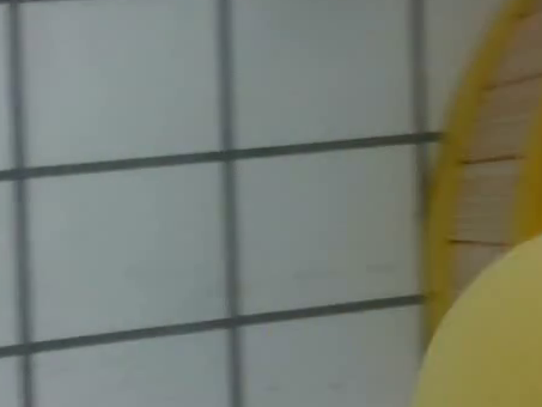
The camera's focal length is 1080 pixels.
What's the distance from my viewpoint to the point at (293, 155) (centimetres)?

26.8 cm

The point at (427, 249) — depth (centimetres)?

27.0 cm

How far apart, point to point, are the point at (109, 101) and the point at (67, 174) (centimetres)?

2.0 cm

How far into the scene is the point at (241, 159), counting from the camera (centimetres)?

26.6 cm

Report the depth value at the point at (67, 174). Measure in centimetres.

25.7 cm

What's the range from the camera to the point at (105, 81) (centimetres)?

25.9 cm

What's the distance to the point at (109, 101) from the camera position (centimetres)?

25.9 cm

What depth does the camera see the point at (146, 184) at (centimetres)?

26.1 cm

